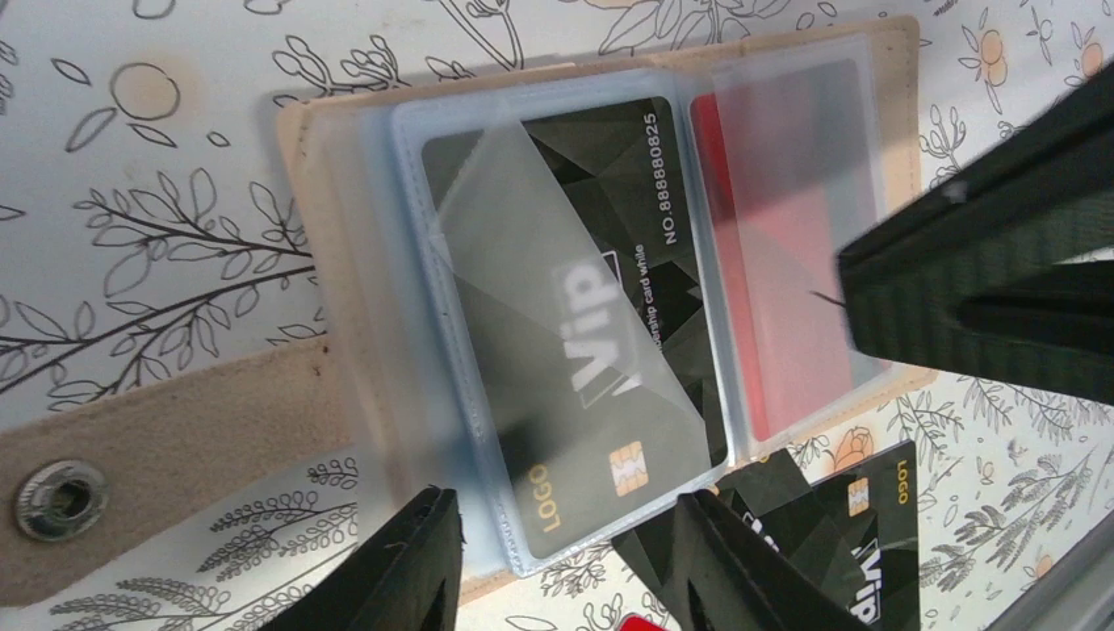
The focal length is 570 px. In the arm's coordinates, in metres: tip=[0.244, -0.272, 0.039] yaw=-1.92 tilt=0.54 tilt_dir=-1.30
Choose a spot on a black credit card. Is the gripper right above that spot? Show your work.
Black credit card: pixel (601, 450)
Spot straight below the gripper: (524, 474)
Gap right in the image ≈ 0.018 m
Gap up in the image ≈ 0.002 m
Image right, in the arm's axes = (cos(yaw), sin(yaw)) = (cos(-1.92), sin(-1.92)) = (-0.342, -0.940)
Image up, in the arm's axes = (-sin(yaw), cos(yaw)) = (0.940, -0.342)
Move = gap right × image right + gap up × image up = 0.018 × (-0.342, -0.940) + 0.002 × (0.940, -0.342) = (-0.004, -0.018) m
Target = tip + move = (0.244, -0.272) + (-0.004, -0.018) = (0.240, -0.290) m
Length of the move = √((-0.004)² + (-0.018)²) = 0.018 m
Lined up (within 0.02 m)? 0.018 < 0.02, so yes
